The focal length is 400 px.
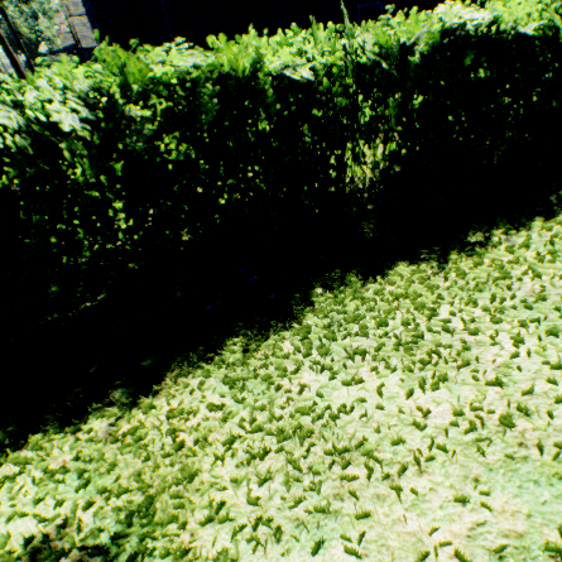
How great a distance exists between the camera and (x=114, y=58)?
15.0 feet

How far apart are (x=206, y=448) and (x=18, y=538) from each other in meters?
1.40

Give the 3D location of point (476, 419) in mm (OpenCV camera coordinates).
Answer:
(1445, 1032, 2744)

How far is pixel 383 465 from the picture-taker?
2.67m

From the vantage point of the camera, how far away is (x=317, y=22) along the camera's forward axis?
14644mm

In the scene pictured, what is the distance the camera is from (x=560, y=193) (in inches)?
229

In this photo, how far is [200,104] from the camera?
15.6 ft

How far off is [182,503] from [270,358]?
4.70 ft

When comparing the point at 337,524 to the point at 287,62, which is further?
the point at 287,62

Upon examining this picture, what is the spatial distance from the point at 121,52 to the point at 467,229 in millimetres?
4451

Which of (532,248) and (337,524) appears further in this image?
(532,248)

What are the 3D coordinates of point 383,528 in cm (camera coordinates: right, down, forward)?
(64, 155, 231)

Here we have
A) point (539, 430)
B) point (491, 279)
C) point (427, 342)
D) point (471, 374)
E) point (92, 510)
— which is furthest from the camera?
point (491, 279)

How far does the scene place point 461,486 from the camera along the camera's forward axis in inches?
95.1

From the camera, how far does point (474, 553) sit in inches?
81.6

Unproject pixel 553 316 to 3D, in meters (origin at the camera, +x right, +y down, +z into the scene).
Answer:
(2.65, 0.35, 3.64)

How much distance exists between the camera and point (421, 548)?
216cm

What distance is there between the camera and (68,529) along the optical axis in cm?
286

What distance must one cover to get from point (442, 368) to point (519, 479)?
1.09 m

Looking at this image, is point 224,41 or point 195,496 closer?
point 195,496

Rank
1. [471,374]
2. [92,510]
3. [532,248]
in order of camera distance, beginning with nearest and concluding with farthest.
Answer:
1. [92,510]
2. [471,374]
3. [532,248]

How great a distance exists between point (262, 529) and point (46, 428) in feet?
7.70

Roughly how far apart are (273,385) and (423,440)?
1.39 m
